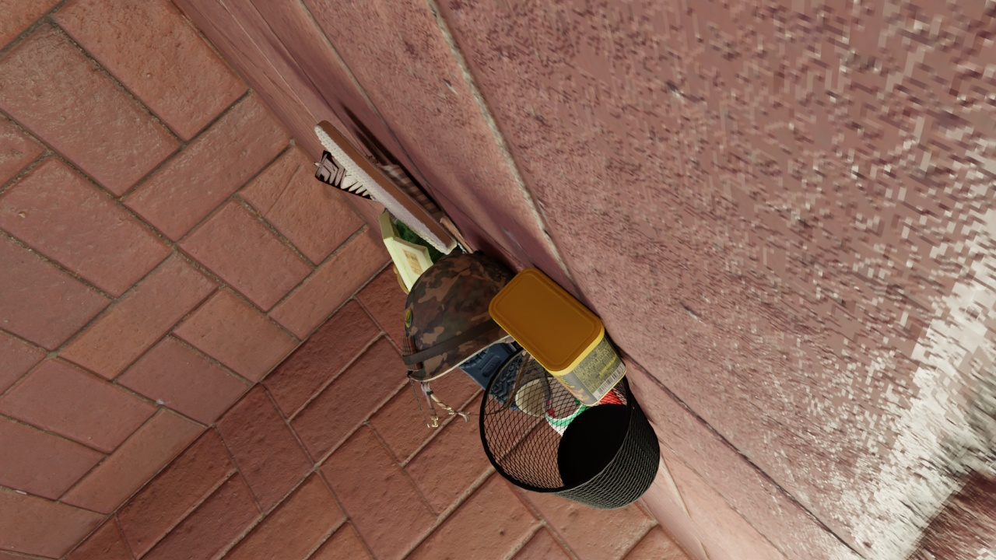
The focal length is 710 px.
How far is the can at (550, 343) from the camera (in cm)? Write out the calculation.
Opposite edges: (507, 283), (615, 385)
Physical span ≈ 16.1 cm
Span in the image = √((615 − 507)² + (385 − 283)²) = 149 px
Depth = focal length × physical span / span in the image = 710 × 16.1 / 149 = 76.7 cm
